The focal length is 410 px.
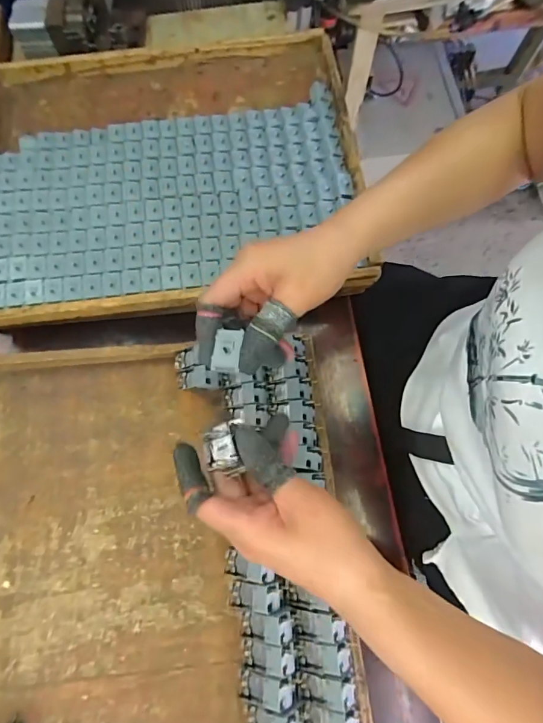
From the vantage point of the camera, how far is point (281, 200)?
494mm

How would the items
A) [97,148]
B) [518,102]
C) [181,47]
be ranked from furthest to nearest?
[181,47] > [97,148] > [518,102]

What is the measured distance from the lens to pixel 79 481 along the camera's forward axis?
44.9 centimetres

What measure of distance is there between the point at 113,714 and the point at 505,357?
1.530 ft

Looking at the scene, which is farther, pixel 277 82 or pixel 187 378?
pixel 277 82

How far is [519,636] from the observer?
0.383m

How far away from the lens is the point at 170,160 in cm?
50.2

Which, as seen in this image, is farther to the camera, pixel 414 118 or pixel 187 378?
pixel 414 118

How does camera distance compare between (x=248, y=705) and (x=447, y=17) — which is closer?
(x=248, y=705)

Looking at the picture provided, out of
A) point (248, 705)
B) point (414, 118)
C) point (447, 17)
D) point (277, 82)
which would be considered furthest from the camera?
point (414, 118)

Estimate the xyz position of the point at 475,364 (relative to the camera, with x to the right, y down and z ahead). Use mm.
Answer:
(151, 0, 320)

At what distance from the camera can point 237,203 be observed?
48.9 centimetres

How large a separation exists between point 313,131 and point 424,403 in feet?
1.212

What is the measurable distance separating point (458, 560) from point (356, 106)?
0.864m

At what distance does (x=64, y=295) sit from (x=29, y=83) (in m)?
0.354

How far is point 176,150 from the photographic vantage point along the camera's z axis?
0.505m

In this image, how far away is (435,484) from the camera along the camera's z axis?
410 millimetres

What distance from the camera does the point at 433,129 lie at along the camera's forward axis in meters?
1.072

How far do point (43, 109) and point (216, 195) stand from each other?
0.985 feet

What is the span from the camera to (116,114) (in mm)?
541

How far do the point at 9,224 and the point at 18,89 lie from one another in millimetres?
231

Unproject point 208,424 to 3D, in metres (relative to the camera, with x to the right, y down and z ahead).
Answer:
(-0.075, 0.070, 0.481)

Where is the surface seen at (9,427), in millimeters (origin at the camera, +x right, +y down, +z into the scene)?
(-296, 71, 450)
